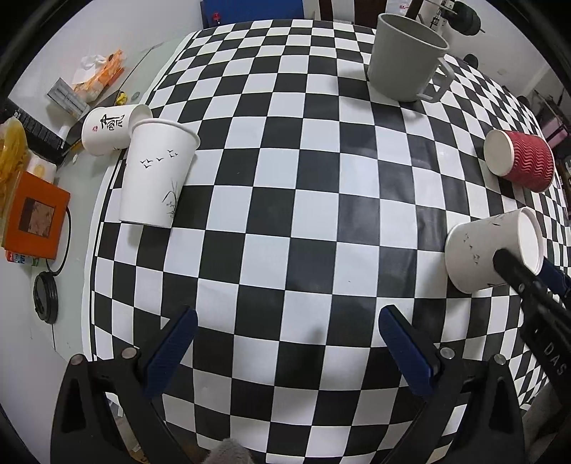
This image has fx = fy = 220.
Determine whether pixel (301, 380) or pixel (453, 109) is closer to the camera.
pixel (301, 380)
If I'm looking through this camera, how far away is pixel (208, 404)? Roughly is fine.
6in
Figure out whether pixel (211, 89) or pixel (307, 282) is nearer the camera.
pixel (307, 282)
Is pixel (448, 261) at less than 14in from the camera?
yes
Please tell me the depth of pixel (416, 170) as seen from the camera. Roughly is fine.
8in
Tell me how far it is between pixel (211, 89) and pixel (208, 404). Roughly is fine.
15in
